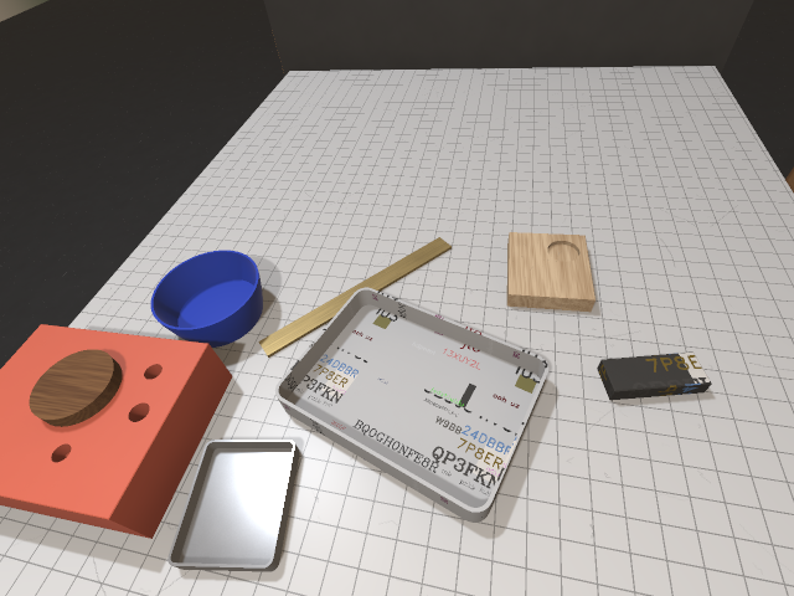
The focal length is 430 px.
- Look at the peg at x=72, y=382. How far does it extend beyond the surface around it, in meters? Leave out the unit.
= 0.010
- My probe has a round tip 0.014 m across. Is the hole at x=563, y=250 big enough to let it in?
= Yep
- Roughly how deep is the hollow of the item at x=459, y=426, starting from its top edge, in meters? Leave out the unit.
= 0.019
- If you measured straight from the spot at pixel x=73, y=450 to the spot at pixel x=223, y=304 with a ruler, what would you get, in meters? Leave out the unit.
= 0.153
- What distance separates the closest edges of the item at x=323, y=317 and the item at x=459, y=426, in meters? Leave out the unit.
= 0.004
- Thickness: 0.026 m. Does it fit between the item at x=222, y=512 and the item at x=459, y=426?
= Nope
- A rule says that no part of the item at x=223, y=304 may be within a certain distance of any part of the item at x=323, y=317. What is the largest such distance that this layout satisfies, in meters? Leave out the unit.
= 0.016
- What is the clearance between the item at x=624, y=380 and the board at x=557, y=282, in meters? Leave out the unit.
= 0.052
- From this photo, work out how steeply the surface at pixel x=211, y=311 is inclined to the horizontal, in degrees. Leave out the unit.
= 0
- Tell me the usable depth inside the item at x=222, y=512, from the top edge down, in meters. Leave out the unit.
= 0.010
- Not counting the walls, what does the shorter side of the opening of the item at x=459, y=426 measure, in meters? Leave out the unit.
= 0.110
